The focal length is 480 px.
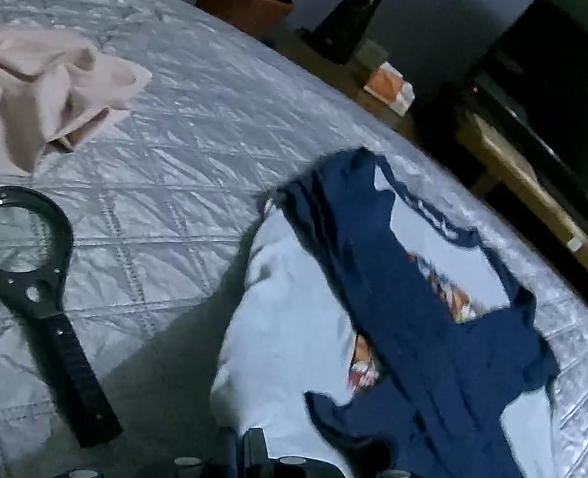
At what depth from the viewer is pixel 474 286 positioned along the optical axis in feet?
1.629

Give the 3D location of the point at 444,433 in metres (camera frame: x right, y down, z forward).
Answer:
(0.113, 0.136, 0.319)

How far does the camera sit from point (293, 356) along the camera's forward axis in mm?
288

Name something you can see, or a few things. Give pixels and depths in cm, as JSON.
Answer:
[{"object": "silver quilted bed", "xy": [144, 162], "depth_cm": 36.2}, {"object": "white-and-navy long-sleeved shirt", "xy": [407, 342], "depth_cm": 35.9}]

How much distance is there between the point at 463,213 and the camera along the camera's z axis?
654 millimetres

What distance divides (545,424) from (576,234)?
881mm

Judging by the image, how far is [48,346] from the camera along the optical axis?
0.702 feet

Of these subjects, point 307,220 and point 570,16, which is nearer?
point 307,220

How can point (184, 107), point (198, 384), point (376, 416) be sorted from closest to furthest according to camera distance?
point (198, 384)
point (376, 416)
point (184, 107)

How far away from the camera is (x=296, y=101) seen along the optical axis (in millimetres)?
591

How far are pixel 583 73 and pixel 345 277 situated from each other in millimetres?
1108

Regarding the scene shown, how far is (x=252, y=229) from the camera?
37.6 centimetres

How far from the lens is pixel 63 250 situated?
262mm

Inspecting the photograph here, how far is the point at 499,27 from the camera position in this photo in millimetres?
1275

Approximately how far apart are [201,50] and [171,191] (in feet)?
0.954

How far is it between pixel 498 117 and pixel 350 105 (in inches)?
28.09

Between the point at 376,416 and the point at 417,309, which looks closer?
the point at 376,416

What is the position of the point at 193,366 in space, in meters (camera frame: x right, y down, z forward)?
(-0.057, 0.072, 0.264)
